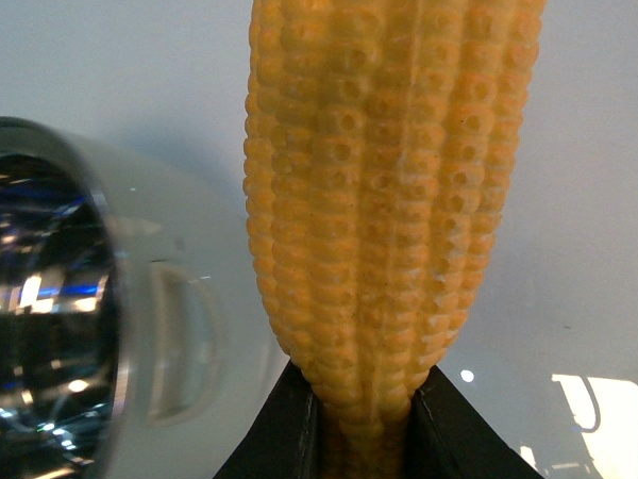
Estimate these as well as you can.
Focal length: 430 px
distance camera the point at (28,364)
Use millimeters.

About 331 millimeters.

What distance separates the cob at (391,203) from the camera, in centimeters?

6.4 centimeters or so.

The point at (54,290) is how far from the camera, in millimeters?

Around 338 millimeters.

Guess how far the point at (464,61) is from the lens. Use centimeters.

Depth: 6.3 centimeters.

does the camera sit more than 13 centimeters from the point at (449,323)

Nope

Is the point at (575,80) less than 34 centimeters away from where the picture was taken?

Yep

